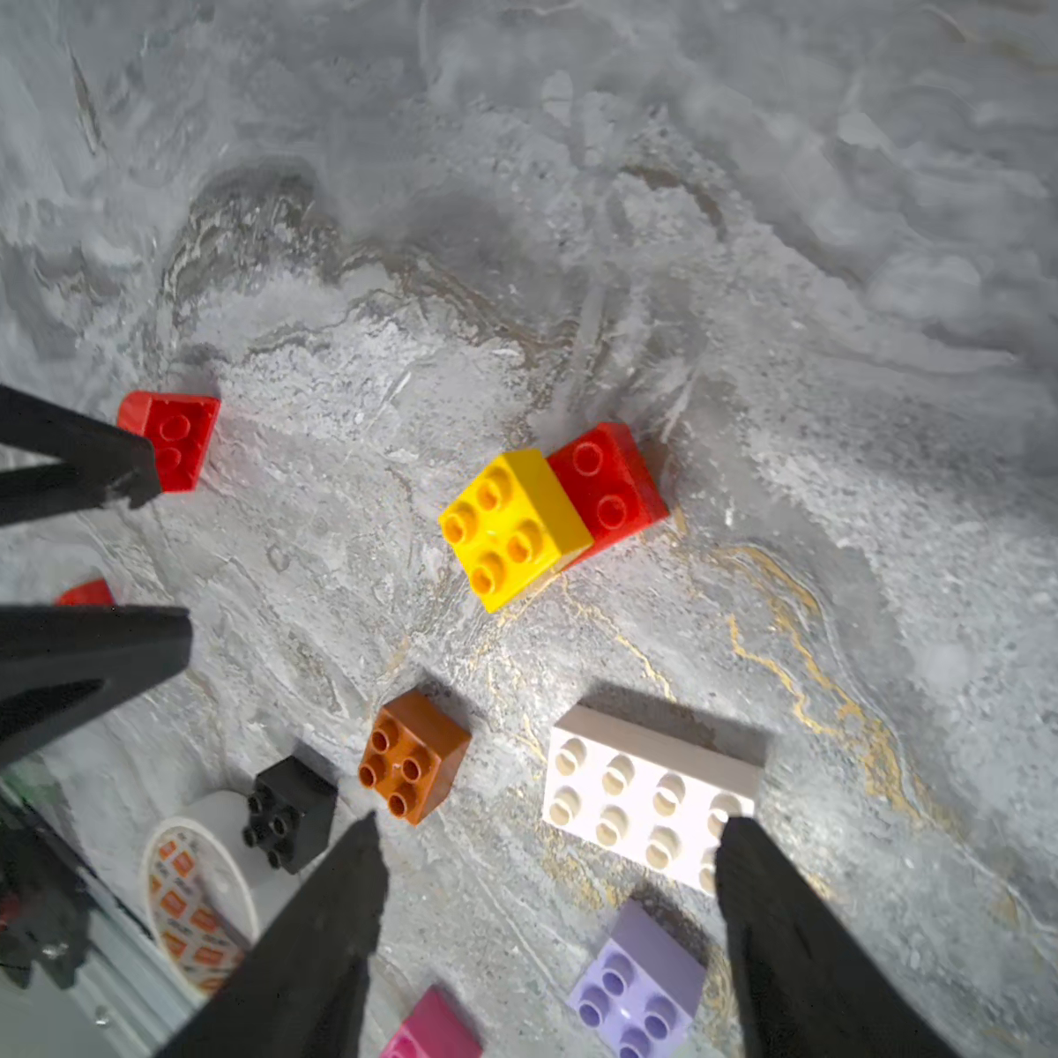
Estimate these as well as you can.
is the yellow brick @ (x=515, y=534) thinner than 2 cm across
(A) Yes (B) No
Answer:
B
